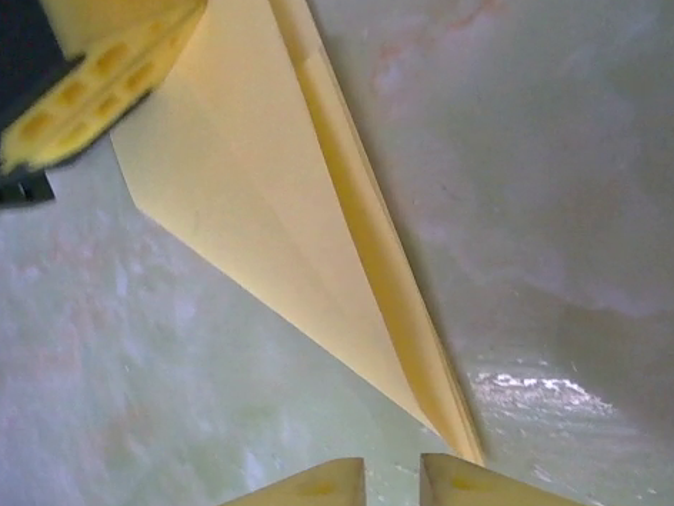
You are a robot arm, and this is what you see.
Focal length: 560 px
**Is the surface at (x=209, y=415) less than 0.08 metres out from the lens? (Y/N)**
N

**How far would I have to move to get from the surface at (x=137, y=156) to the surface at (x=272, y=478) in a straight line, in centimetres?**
Around 11.1 centimetres.

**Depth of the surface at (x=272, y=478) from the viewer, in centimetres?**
Approximately 17.9 centimetres.

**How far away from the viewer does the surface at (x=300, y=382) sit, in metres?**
Looks like 0.157 metres.

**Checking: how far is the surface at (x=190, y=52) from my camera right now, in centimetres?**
I'd estimate 15.1 centimetres.

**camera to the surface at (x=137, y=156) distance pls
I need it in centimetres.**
It's roughly 18.3 centimetres from the lens.

